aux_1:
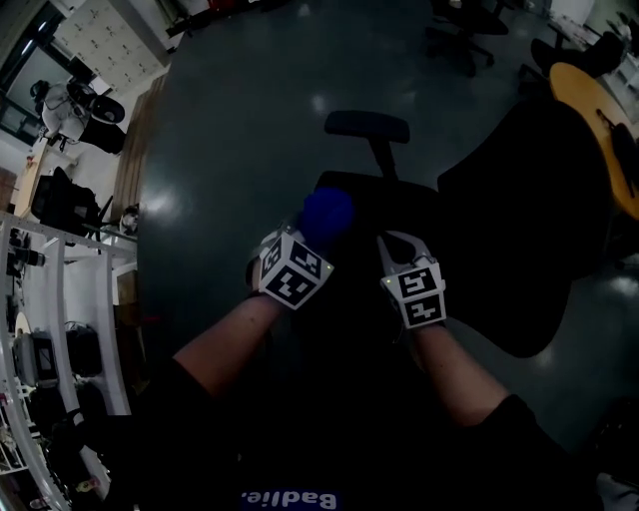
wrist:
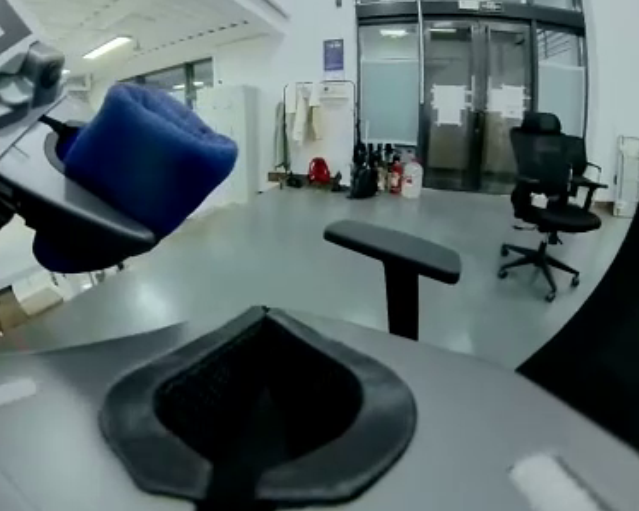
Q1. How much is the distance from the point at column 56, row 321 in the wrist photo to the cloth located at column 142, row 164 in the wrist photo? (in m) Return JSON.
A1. {"answer_m": 1.74}

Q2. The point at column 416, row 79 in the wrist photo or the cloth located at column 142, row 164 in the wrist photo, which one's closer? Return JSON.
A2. {"answer": "cloth located at column 142, row 164 in the wrist photo"}

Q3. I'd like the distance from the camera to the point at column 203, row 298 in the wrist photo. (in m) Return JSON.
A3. {"answer_m": 1.56}

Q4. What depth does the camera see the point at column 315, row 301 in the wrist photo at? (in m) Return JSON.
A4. {"answer_m": 1.60}

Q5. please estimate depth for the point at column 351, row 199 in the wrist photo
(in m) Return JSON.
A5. {"answer_m": 3.25}

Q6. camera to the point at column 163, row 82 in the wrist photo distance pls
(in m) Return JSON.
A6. {"answer_m": 3.83}

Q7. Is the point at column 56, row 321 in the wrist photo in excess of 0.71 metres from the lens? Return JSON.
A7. {"answer": true}

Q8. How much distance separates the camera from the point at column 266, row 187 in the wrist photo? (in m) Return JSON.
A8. {"answer_m": 3.97}

